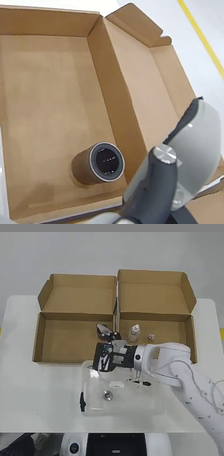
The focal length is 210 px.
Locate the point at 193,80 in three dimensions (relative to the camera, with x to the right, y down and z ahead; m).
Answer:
(0.560, -0.226, 1.599)

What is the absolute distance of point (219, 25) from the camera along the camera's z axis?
210.3cm

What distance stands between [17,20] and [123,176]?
324 mm

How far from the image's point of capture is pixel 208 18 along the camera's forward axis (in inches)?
81.16

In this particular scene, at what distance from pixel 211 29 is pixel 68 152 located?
2.080 metres

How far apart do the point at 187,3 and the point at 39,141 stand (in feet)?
6.989

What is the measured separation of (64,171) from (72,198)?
0.041 metres

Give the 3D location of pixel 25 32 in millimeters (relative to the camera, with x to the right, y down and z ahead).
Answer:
(-164, -151, 359)

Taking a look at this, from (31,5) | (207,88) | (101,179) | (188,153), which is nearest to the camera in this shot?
(188,153)

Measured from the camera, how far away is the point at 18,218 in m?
0.267

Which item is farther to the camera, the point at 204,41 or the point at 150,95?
the point at 204,41

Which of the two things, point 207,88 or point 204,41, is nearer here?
point 207,88

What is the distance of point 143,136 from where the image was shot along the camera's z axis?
336mm

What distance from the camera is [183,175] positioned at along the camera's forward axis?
0.098 metres

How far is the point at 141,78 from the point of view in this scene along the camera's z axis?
1.371 feet

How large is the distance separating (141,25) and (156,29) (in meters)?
0.050

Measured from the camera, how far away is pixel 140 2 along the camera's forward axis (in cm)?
166.4

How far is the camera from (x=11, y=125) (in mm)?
301

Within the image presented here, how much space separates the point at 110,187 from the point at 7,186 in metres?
0.159

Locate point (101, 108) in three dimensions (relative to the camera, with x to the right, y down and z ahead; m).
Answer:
(-0.022, -0.007, 0.391)

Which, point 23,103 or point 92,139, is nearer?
point 23,103

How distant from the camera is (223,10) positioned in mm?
2290

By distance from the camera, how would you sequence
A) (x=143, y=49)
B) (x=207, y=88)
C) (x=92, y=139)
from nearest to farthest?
(x=92, y=139) < (x=143, y=49) < (x=207, y=88)
